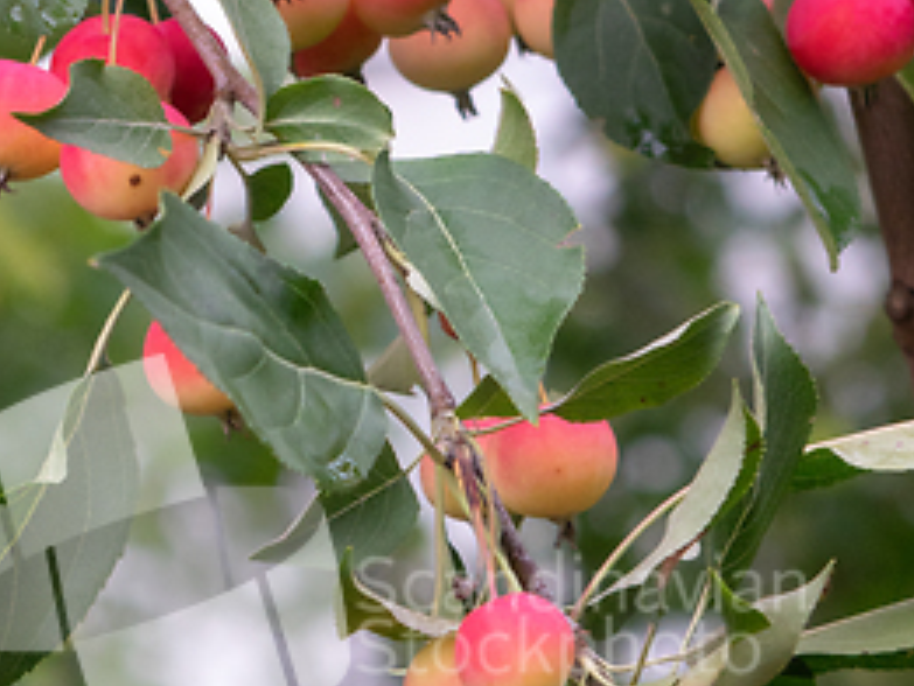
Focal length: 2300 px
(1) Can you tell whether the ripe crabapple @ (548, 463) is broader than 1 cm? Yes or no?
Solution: yes
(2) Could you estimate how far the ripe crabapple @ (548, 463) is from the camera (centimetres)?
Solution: 48.7
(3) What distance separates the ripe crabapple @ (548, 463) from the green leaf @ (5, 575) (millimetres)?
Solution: 116
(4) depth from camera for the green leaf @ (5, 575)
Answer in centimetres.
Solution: 47.7
